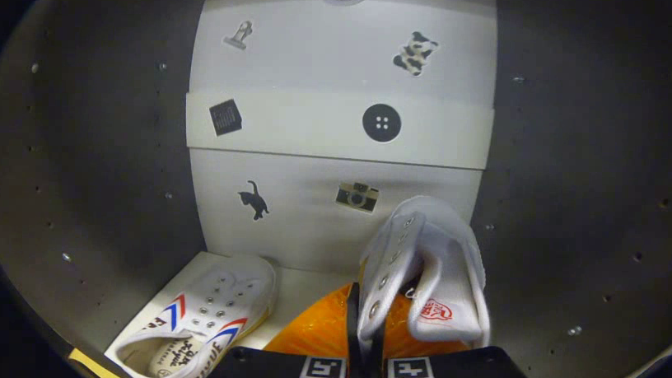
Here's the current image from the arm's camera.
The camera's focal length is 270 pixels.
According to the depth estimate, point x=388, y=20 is 21.6 cm from the camera.
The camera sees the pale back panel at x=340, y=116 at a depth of 25.4 cm.
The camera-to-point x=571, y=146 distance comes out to 11.6 cm.
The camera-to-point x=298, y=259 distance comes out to 31.8 cm.
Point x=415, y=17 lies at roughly 21.1 cm from the camera.
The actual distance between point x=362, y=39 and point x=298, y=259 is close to 28.8 cm.
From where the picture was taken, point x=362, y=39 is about 22.7 cm away.
